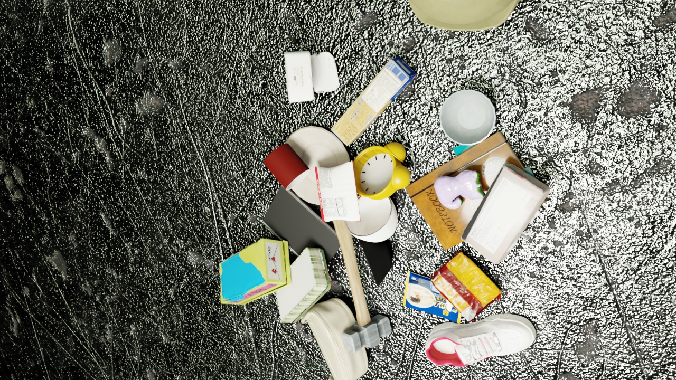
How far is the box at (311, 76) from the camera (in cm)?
105.5
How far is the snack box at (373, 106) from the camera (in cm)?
101.5
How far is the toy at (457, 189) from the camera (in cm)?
97.3
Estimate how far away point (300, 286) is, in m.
1.179
